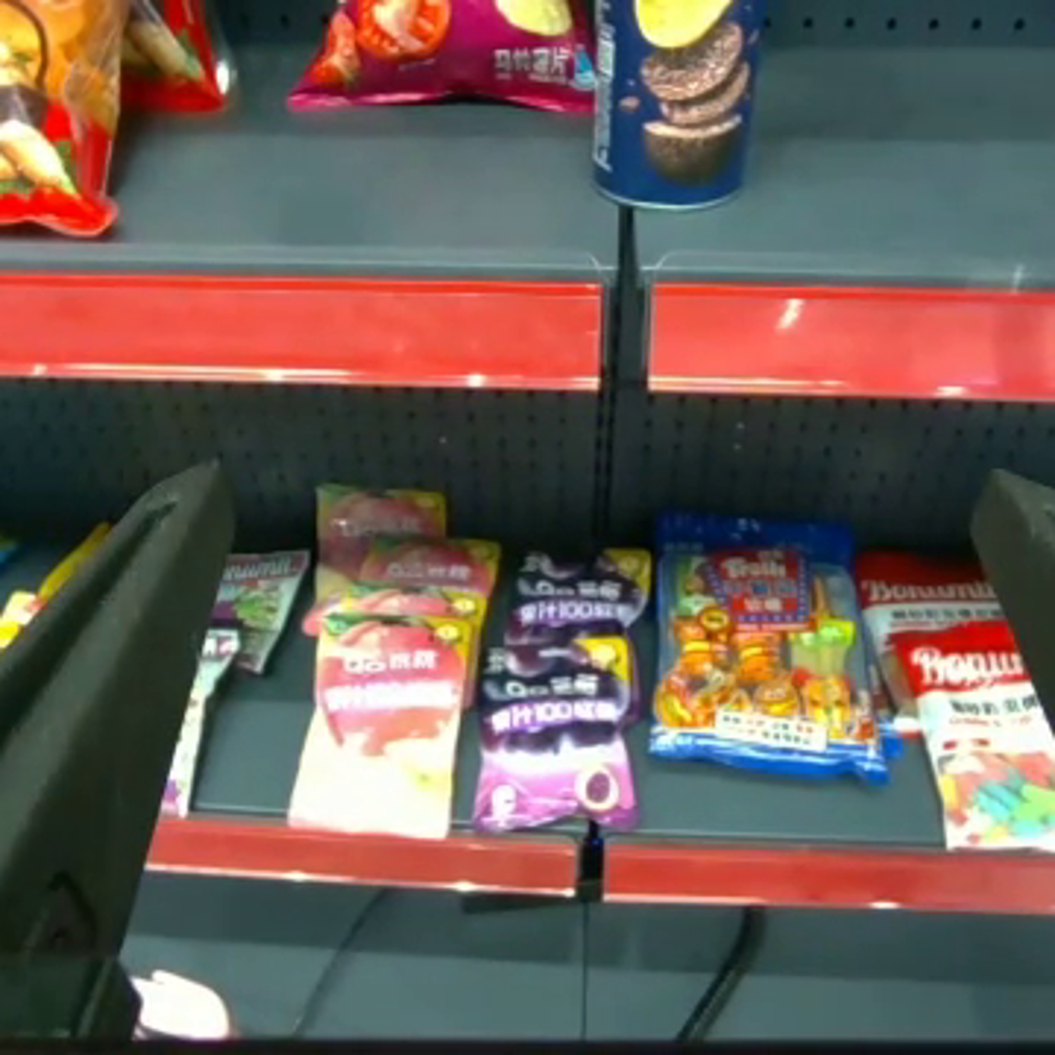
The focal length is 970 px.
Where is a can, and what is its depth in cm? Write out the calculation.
Position in the image: (678, 45)
Opposite edges: (599, 104), (751, 104)
Apparent size = 751 - 599 = 152 px
Physical size ≈ 6.2 cm
Distance from the camera = focal length · physical size / apparent size = 970 · 6.2 / 152 = 39.6 cm
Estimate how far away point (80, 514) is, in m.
0.872
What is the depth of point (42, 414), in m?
0.807
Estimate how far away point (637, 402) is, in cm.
76.6
